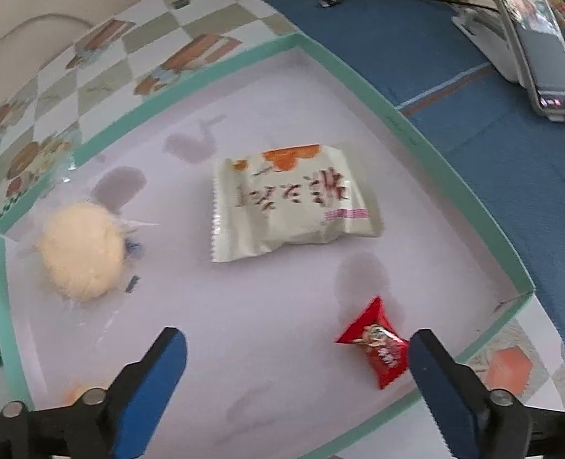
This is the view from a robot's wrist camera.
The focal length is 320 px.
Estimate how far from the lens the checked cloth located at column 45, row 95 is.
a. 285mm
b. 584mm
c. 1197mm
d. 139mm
a
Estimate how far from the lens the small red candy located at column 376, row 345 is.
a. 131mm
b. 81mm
a
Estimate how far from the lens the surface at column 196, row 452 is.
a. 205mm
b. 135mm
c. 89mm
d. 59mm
b
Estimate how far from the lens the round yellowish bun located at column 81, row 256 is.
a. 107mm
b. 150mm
b
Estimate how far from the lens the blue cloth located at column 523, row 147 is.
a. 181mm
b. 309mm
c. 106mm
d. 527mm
a
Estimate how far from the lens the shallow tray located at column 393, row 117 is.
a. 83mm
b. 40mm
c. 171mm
c
